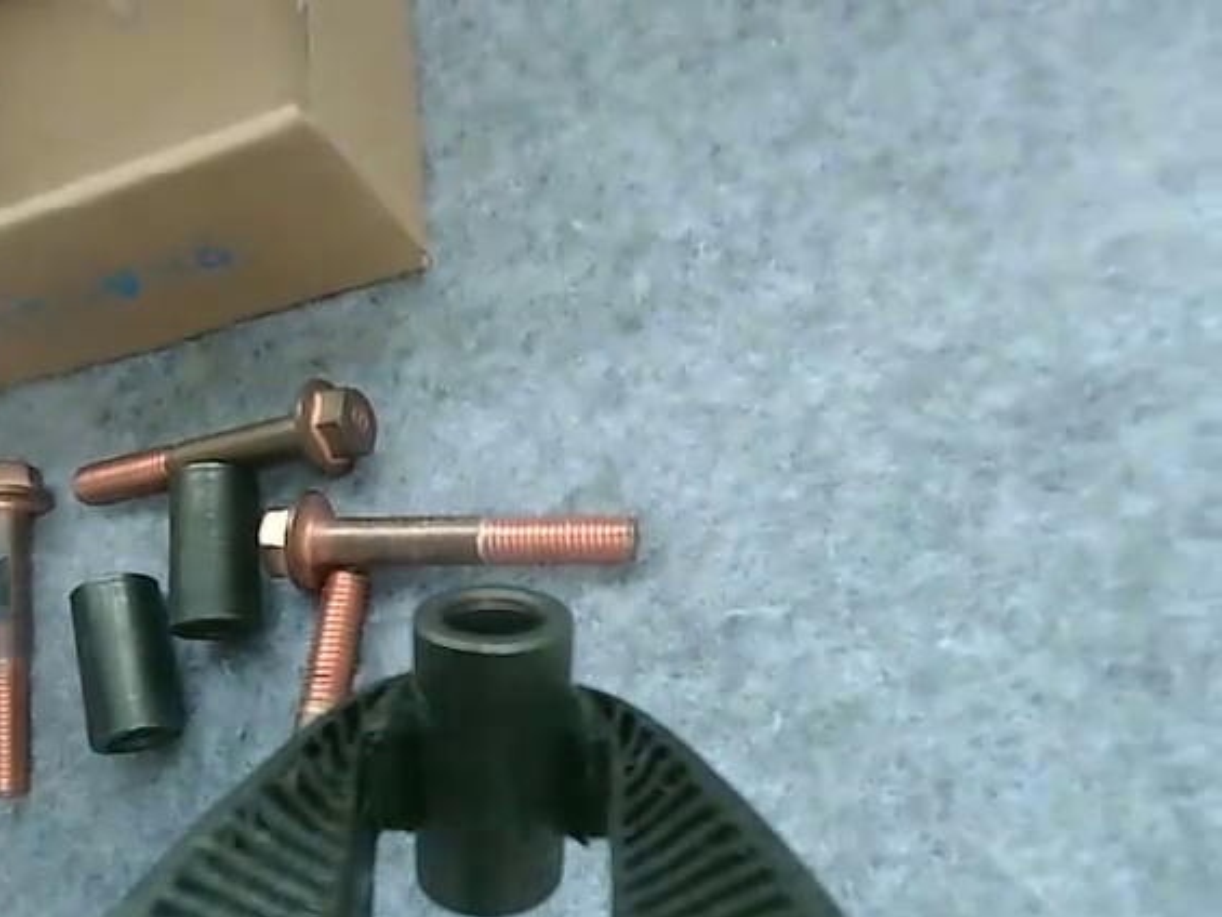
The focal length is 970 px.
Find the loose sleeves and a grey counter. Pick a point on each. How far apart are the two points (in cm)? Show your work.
Loose sleeves: at (213, 543), depth ≈ 20.0 cm
Grey counter: at (874, 323), depth ≈ 18.5 cm
Difference in the image plane ≈ 13.7 cm
Depth difference = 20.0 - 18.5 = 1.5 cm
Total distance = √(difference in the image plane² + depth difference²) = √(13.7² + 1.5²) = 13.8 cm
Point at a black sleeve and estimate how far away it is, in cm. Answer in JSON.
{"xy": [487, 649], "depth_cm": 10.2}
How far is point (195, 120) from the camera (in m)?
0.251
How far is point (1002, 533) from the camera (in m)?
0.169
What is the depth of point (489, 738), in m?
0.104
